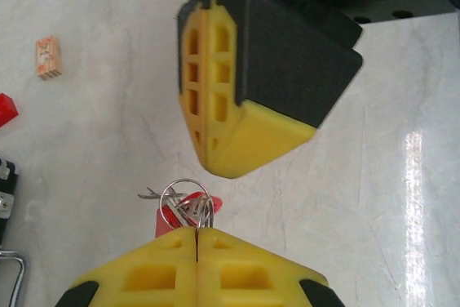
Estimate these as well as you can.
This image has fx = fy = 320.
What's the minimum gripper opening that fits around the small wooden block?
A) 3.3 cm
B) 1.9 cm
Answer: A
